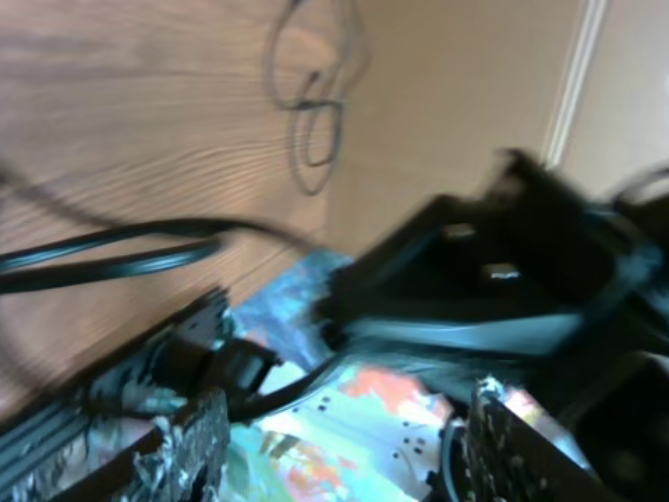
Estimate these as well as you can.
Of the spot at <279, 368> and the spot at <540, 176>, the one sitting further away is the spot at <279, 368>.
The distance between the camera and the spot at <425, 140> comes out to 902mm.
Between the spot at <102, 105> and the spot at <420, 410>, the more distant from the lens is the spot at <420, 410>.
